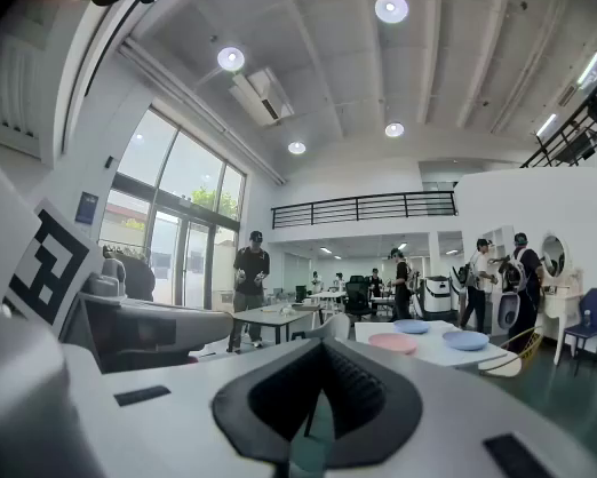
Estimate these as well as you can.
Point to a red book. There isn't a red book in this view.
